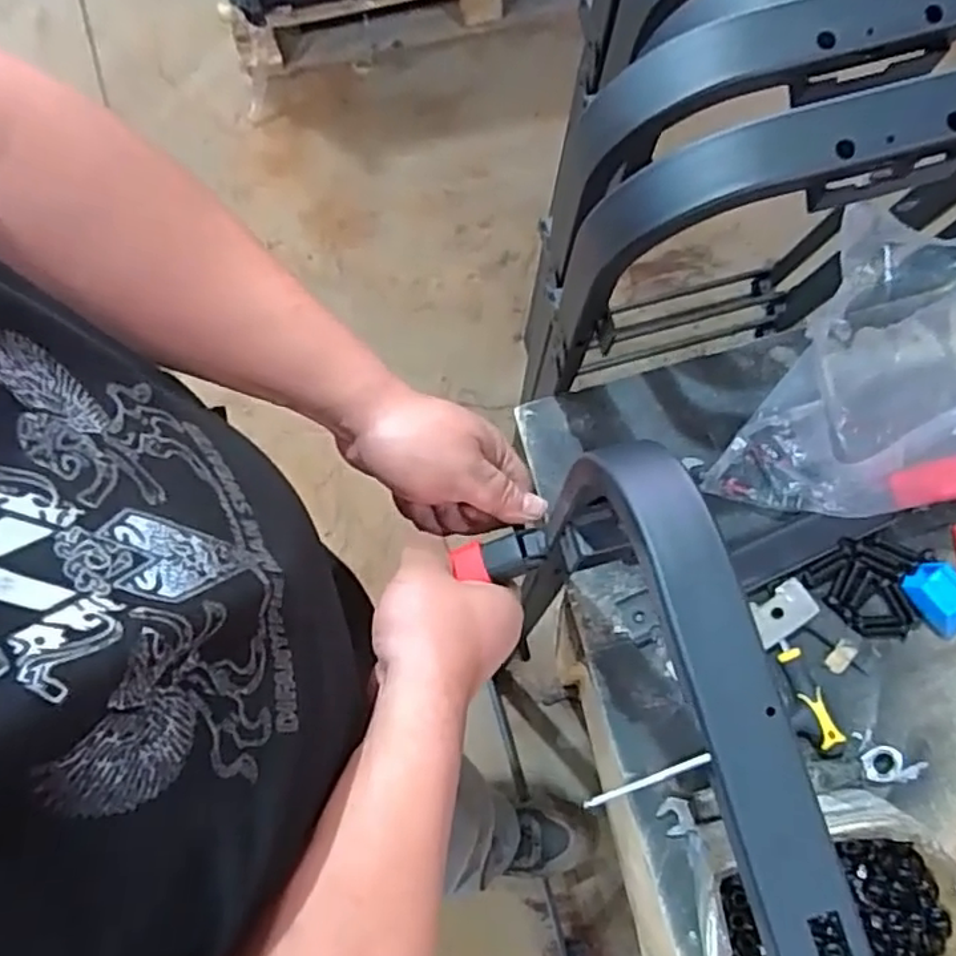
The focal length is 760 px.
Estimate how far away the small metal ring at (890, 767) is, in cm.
55.8
